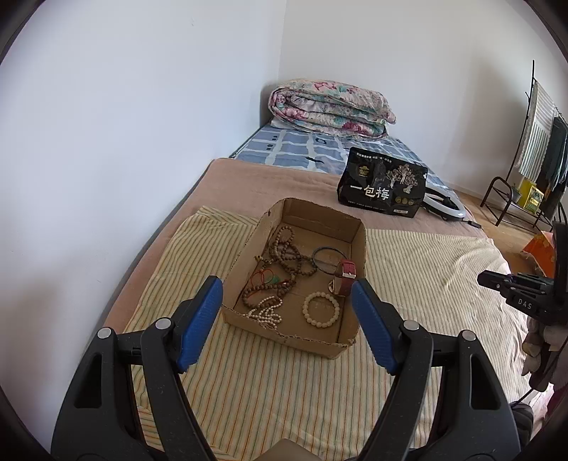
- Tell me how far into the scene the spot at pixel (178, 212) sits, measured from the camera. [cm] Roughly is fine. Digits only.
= 45
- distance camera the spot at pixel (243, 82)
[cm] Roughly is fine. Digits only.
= 74
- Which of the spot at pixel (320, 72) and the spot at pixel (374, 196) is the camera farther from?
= spot at pixel (320, 72)
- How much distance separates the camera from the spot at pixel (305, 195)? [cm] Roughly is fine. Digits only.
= 57
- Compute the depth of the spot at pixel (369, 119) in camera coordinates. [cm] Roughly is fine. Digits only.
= 109
